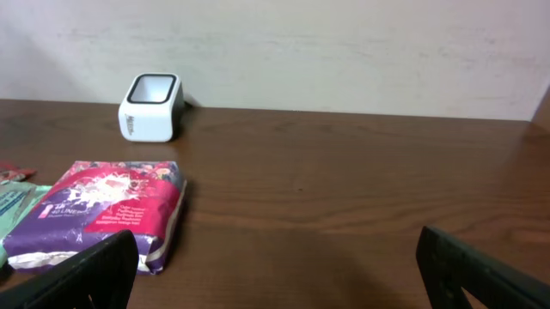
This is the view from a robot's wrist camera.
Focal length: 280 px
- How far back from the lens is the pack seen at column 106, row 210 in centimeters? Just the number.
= 25.2
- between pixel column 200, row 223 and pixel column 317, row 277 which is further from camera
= pixel column 200, row 223
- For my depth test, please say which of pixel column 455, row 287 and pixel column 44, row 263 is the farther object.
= pixel column 44, row 263
